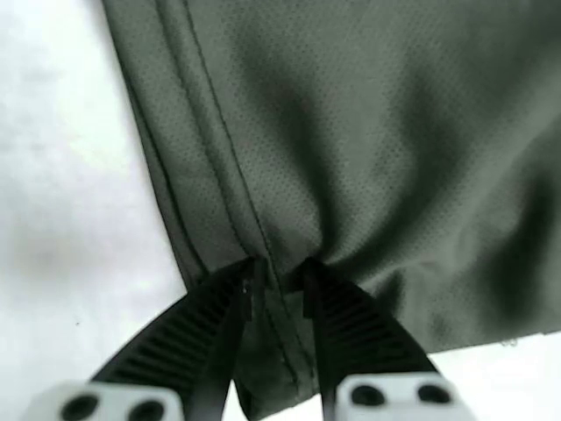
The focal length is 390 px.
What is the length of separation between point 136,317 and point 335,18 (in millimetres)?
109

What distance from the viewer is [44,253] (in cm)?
12.4

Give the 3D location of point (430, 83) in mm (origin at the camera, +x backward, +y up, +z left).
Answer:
(-108, 34, -41)

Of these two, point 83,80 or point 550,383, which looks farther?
point 550,383

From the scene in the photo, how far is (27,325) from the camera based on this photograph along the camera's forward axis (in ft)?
0.43

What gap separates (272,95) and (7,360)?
0.13 m

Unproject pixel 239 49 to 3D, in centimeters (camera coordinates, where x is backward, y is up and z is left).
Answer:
(-10.4, 4.2, 1.1)

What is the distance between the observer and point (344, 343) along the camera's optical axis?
3.48 inches

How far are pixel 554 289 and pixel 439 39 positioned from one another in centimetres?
8.5

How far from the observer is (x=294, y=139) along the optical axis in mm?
113

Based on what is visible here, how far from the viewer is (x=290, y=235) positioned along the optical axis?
0.12 metres

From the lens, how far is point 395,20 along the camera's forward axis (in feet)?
0.34

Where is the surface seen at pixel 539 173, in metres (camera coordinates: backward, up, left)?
(-0.118, 0.011, -0.077)

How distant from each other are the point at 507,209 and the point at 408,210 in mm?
33

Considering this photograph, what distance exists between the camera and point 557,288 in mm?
125

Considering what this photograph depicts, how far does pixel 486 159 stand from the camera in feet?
0.37

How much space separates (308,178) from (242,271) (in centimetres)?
3.3

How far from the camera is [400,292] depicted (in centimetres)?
12.9

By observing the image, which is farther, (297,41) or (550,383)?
(550,383)

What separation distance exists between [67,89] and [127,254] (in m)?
0.05

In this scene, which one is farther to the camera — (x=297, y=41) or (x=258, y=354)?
(x=258, y=354)
